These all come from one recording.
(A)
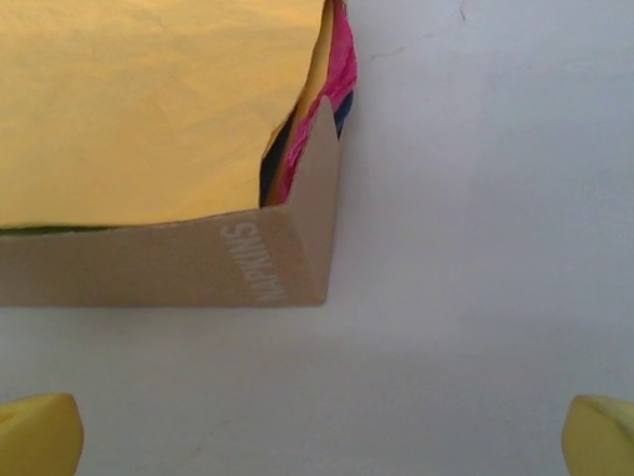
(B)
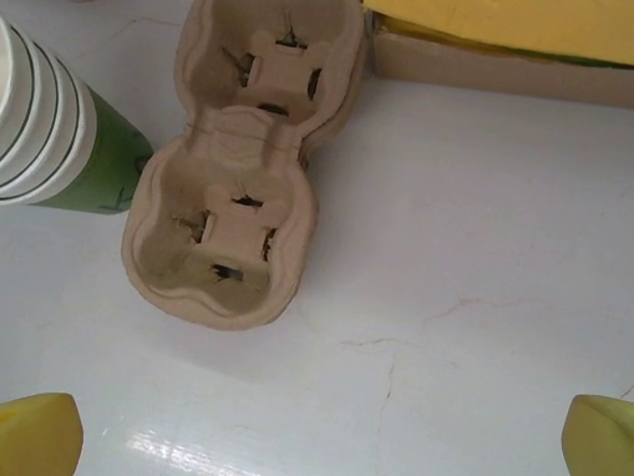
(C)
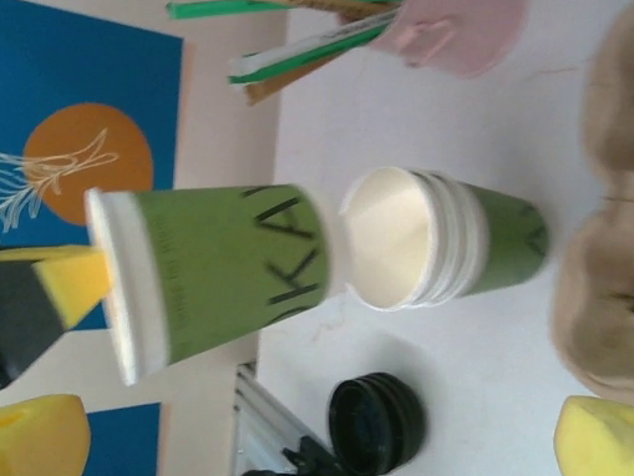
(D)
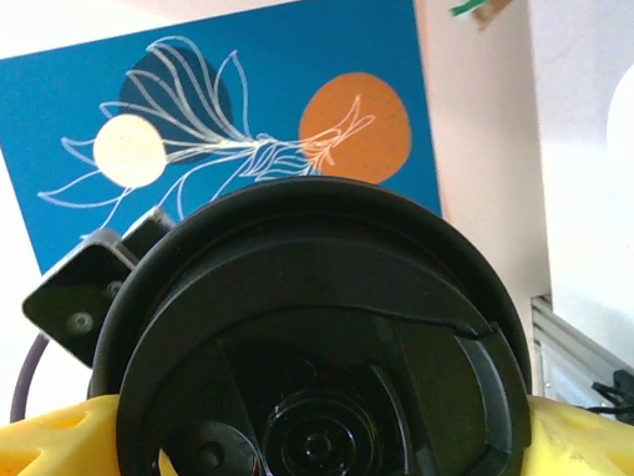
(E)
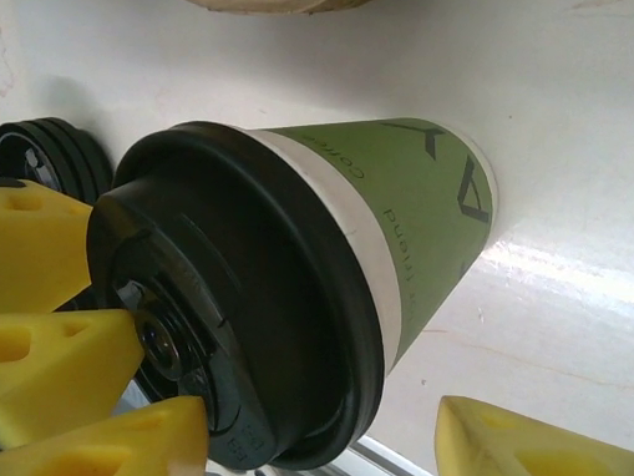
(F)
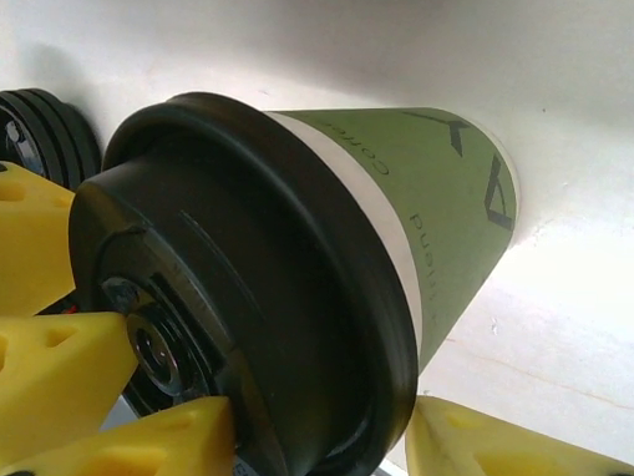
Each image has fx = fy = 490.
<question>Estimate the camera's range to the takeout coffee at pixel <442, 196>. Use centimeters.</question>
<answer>11.4 centimeters</answer>
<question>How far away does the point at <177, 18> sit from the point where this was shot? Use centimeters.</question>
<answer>24.2 centimeters</answer>
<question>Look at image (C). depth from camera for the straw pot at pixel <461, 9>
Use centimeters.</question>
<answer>34.6 centimeters</answer>
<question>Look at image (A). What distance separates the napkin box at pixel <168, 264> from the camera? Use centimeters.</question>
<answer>17.7 centimeters</answer>
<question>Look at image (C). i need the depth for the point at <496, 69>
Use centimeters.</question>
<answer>40.0 centimeters</answer>
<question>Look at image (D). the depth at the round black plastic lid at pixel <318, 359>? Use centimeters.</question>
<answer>8.1 centimeters</answer>
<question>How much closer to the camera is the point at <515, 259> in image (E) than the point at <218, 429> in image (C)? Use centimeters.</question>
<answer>62.2 centimeters</answer>
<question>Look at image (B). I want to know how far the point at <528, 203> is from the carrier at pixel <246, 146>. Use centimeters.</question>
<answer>18.0 centimeters</answer>
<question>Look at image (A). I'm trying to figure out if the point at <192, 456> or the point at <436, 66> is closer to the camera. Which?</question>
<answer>the point at <192, 456></answer>
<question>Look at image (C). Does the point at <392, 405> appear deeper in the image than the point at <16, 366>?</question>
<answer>yes</answer>
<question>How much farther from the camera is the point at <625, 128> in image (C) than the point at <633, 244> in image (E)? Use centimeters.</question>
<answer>10.5 centimeters</answer>
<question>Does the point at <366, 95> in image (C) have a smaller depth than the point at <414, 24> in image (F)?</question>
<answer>no</answer>
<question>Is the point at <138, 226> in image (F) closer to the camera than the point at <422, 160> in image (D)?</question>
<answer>yes</answer>
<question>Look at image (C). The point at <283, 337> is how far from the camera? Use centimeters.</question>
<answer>68.5 centimeters</answer>
